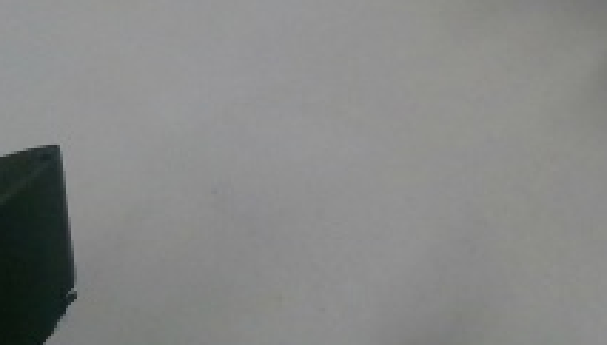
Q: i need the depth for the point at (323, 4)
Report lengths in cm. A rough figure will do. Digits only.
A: 27
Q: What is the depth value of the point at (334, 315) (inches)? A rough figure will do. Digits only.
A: 7
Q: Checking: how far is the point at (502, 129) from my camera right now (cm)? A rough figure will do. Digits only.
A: 23
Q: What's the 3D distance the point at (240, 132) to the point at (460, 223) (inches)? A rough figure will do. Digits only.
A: 3
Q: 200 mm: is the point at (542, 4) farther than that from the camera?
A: yes
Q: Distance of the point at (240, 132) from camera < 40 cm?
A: yes
